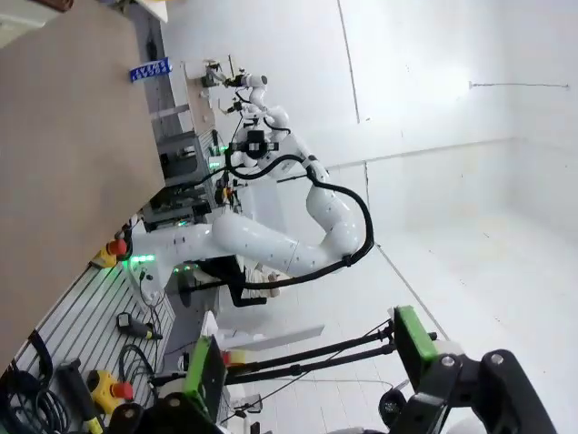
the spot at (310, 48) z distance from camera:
4.031 metres.
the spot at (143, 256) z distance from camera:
0.928 metres.
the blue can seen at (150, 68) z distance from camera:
0.868 metres.
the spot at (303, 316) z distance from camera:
3.505 metres.
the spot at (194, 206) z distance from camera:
2.852 metres.
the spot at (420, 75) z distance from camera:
3.988 metres.
